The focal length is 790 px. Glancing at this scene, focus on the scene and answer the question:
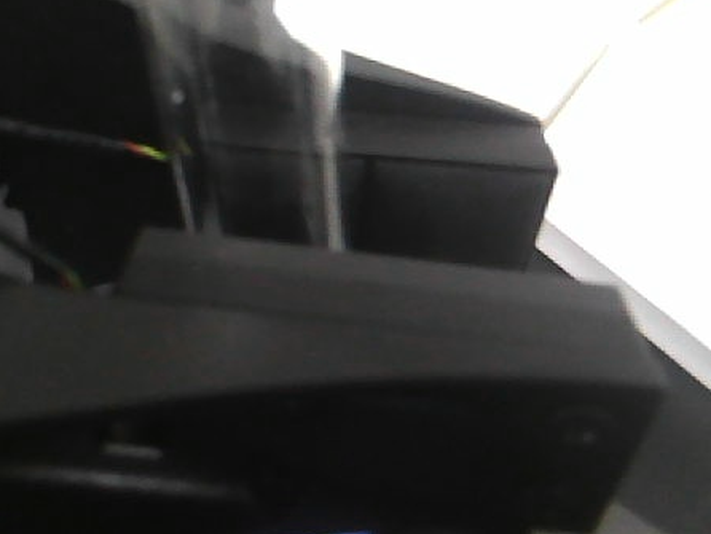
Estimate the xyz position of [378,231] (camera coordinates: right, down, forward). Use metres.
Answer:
(0.003, -0.005, 0.120)

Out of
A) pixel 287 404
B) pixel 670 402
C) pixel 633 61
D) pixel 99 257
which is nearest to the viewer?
pixel 287 404

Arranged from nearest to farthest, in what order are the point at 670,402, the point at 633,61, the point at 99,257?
the point at 99,257 → the point at 633,61 → the point at 670,402

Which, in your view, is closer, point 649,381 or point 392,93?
point 649,381

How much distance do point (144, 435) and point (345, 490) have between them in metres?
0.019

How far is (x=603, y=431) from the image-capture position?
7.0cm

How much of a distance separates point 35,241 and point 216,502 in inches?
3.59

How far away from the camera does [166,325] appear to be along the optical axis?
0.215 feet

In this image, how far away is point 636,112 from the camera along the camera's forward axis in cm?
40.7

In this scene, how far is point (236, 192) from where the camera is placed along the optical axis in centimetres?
10.2

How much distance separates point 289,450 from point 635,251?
0.369 metres

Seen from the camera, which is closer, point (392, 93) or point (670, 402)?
point (392, 93)

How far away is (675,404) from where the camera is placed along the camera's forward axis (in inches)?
15.42

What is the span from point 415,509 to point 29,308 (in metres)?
0.039

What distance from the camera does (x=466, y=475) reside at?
7.2 cm

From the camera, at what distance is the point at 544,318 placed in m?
0.071

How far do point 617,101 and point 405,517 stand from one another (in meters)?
0.337

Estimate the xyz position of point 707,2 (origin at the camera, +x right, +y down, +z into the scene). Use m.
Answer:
(0.173, -0.131, 0.396)

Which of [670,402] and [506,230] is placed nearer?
[506,230]

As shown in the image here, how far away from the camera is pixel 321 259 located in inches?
2.96

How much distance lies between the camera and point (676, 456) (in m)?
0.379

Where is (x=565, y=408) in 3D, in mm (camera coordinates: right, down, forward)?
(17, 12, 68)
